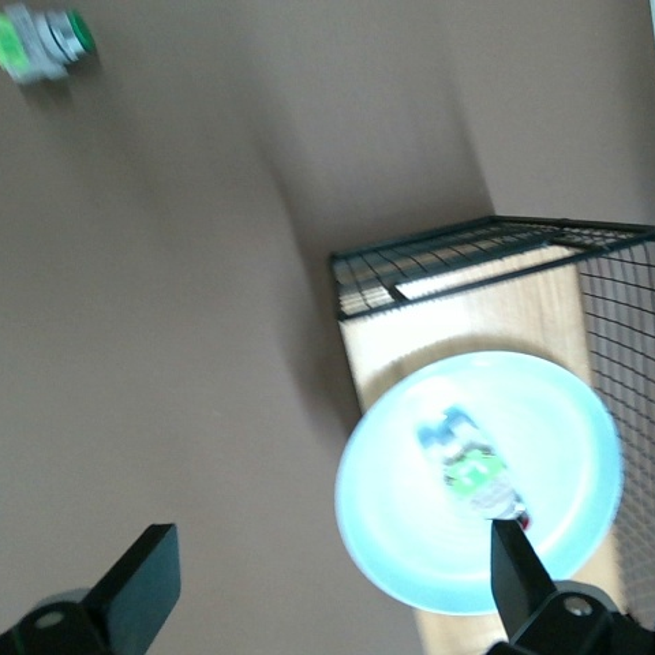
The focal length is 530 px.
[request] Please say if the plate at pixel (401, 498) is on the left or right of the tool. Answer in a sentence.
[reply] Relative to the gripper, the plate is on the right.
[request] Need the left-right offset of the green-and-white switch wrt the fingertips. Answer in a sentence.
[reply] The left/right gap between the gripper fingers and the green-and-white switch measures 0.237 m to the left.
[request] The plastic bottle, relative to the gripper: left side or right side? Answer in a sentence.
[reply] Aligning the TCP with the plastic bottle requires a shift to the right.
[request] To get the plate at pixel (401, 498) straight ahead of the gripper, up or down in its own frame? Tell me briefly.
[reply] Move down.
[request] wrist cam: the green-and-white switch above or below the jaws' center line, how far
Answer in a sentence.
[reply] To bring the jaws onto the green-and-white switch vertically in the wrist view, the gripper should travel 0.257 m up.
